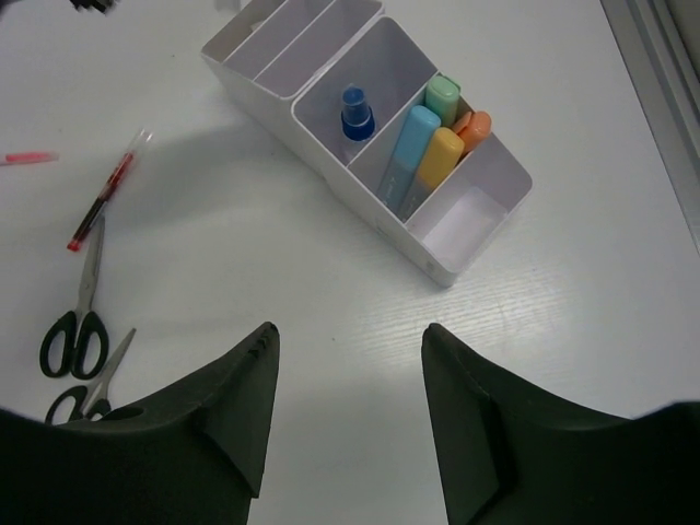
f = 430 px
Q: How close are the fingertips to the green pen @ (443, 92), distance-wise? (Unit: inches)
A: 7.8 inches in a straight line.
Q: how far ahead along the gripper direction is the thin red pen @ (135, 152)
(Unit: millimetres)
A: 296 millimetres forward.
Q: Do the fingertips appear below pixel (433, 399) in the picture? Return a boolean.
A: False.
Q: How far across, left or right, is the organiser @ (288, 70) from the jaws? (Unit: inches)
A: Estimate: 1.8 inches left.
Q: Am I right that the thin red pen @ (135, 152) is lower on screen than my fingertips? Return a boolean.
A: False.
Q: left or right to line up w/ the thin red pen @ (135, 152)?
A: The thin red pen @ (135, 152)? left.
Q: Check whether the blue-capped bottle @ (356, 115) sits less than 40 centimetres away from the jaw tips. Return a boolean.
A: True
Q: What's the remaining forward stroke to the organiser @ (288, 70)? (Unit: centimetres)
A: Something like 23.3 centimetres.
